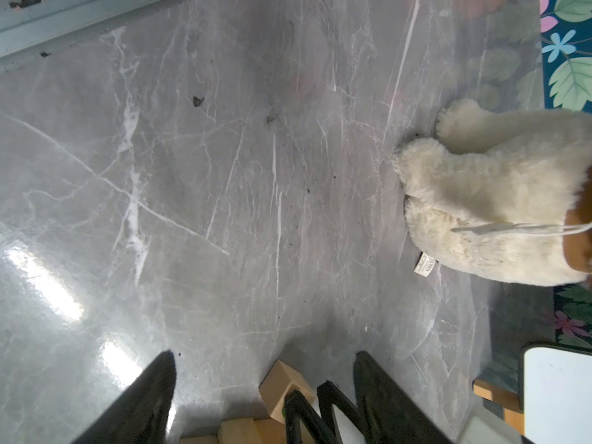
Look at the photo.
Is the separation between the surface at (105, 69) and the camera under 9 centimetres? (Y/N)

N

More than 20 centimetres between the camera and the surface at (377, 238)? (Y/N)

Y

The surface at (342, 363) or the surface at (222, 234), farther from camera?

the surface at (342, 363)

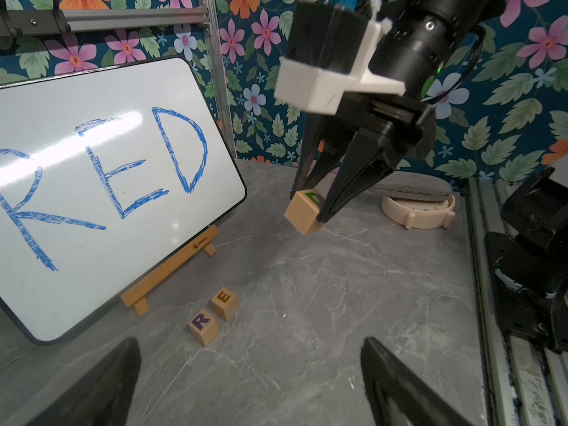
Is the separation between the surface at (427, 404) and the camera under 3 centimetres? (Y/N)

N

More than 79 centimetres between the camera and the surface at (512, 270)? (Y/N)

N

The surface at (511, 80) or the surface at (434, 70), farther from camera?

the surface at (511, 80)

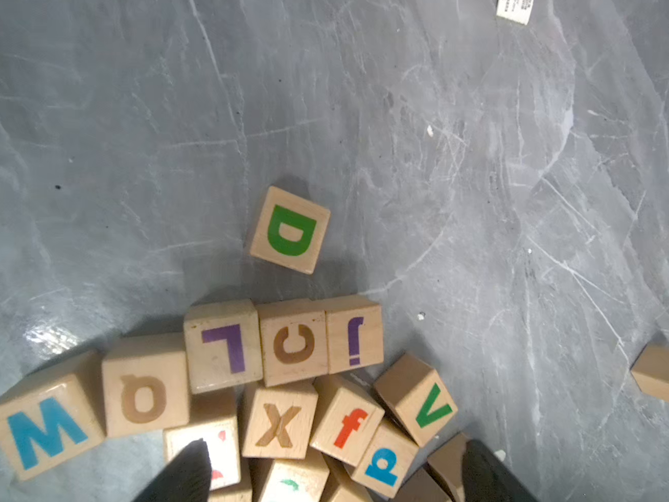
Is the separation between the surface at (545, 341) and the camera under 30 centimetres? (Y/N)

Y

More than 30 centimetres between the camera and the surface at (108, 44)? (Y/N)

N

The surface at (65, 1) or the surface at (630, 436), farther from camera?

the surface at (630, 436)

